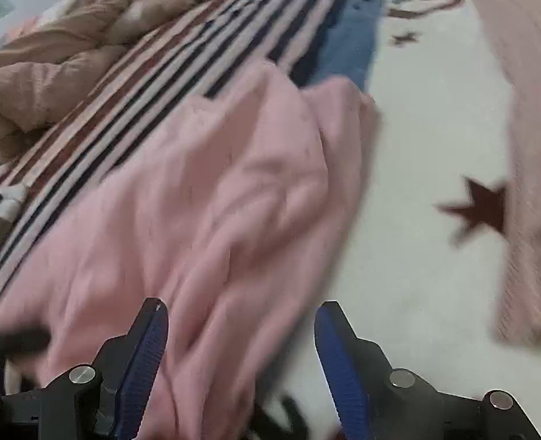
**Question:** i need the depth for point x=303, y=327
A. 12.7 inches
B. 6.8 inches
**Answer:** B

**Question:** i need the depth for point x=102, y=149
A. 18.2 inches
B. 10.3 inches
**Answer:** A

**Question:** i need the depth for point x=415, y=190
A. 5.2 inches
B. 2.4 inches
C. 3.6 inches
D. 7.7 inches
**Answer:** D

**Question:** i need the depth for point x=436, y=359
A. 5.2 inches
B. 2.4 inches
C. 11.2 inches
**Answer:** A

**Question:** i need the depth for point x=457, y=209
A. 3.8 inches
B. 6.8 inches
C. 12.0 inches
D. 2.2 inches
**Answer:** B

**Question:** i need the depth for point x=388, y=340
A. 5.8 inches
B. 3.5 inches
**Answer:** A

